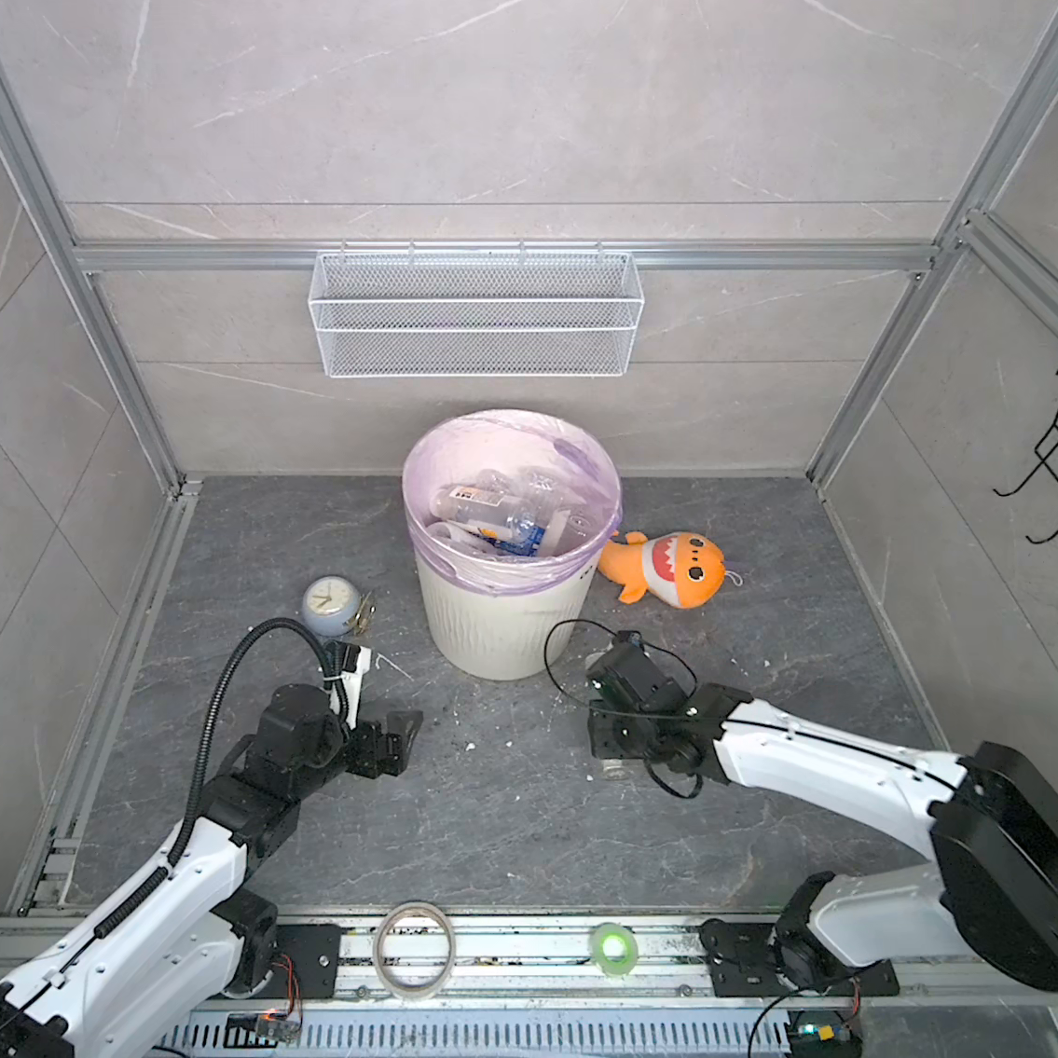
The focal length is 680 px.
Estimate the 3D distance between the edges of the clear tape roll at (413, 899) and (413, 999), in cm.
9.4
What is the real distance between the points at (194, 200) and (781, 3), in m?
0.724
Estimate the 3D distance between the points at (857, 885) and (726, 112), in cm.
84.6
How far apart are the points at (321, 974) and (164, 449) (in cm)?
86.0
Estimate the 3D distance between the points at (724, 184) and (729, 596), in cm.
58.5
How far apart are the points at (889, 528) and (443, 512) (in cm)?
73.6
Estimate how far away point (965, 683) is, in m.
0.931
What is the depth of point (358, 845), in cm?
83.5
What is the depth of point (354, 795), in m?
0.875
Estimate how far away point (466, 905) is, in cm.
79.7
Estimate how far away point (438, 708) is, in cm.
94.9
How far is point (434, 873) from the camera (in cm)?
81.2
